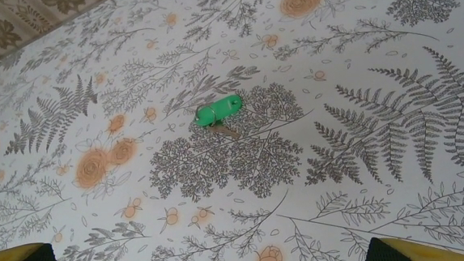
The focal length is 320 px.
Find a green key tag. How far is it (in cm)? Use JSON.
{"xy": [225, 107], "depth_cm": 30.2}
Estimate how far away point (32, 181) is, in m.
0.377
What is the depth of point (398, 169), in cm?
22.5
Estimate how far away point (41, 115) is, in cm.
42.2
